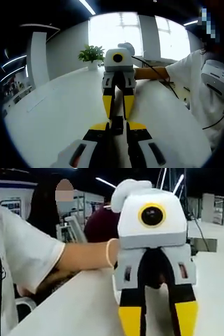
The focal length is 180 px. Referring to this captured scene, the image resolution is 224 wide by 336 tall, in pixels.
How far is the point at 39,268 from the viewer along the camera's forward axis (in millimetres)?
402

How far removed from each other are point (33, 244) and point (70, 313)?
0.779ft

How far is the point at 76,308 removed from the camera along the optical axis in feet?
0.78

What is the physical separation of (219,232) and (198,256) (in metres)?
1.66

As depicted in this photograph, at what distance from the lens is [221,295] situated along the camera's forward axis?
226 millimetres

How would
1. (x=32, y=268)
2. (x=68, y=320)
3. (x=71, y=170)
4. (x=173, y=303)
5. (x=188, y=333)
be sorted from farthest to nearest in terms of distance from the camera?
(x=71, y=170) > (x=32, y=268) > (x=68, y=320) > (x=173, y=303) > (x=188, y=333)

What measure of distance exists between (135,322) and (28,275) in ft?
1.13

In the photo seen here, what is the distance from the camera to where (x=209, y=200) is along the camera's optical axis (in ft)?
16.11

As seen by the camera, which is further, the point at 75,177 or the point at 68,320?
the point at 75,177

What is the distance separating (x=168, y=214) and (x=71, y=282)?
0.772ft

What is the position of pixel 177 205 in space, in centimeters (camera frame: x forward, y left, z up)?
(17.0, -6.4, 5.0)

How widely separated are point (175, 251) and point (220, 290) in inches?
5.26

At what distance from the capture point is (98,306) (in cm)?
23.7

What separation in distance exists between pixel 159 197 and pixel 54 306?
20.3 centimetres

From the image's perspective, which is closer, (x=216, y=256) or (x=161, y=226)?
(x=161, y=226)

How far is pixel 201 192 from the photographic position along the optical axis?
4.99m

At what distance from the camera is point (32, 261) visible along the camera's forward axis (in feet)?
1.29

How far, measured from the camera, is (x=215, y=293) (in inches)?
9.38

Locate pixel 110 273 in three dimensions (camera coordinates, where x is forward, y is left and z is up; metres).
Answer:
(0.371, 0.003, -0.045)

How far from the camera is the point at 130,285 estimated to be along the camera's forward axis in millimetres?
171

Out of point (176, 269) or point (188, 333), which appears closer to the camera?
point (188, 333)

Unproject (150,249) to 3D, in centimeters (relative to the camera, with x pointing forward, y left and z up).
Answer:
(20.2, -4.5, 0.3)

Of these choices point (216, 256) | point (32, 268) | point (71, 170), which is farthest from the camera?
point (71, 170)
